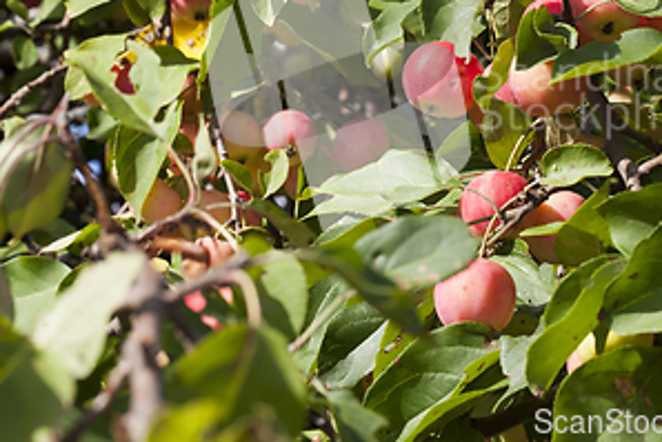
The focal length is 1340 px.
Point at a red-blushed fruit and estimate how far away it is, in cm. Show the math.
Location: (440, 81)
Opposite edges: (409, 56), (472, 105)
Apparent size = sqrt((472 - 409)^2 + (105 - 56)^2) = 80 px
Real size ≈ 4.6 cm
Distance = focal length * real size / apparent size = 1340 * 4.6 / 80 = 77.0 cm
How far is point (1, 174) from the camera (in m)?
0.519
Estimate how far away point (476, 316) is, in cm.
69.0
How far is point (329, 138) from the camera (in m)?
0.863
